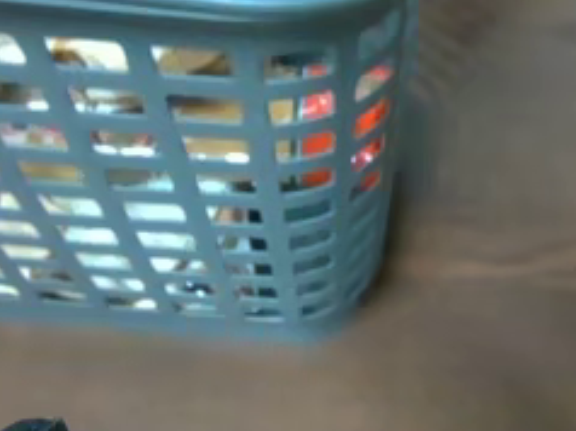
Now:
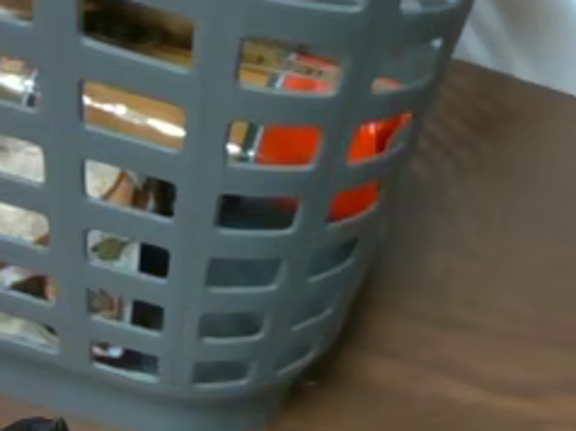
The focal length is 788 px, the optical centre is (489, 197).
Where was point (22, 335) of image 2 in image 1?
[203, 308]
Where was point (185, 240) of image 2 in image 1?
[277, 258]
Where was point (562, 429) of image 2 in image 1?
[542, 280]
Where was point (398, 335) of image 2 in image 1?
[424, 238]
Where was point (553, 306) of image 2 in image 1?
[531, 188]
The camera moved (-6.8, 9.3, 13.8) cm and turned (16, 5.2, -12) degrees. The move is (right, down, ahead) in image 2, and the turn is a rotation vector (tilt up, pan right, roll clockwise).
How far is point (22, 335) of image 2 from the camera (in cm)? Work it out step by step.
Same point in image 1: (203, 308)
Lens distortion: small
Corrected for the turn = (203, 308) rotated by (-16, -5.2, 12) degrees = (51, 476)
Parallax in y = 476 - 335 = 141 px
Pixels from centre = 476 - 197 = 279 px
Depth = (focal length * move down - pixels from centre * move ahead) / parallax = (788 * 9.3 - 279 * 13.8) / 141 = (7328.4 - 3850.2) / 141 = 3478.2 / 141 = 24.7 cm
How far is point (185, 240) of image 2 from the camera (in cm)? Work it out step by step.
Same point in image 1: (277, 258)
Lens distortion: small
Corrected for the turn = (277, 258) rotated by (-16, -5.2, 12) degrees = (151, 435)
Parallax in y = 435 - 240 = 195 px
Pixels from centre = 435 - 197 = 238 px
Depth = (focal length * move down - pixels from centre * move ahead) / parallax = (788 * 9.3 - 238 * 13.8) / 195 = (7328.4 - 3284.4) / 195 = 4044 / 195 = 20.7 cm
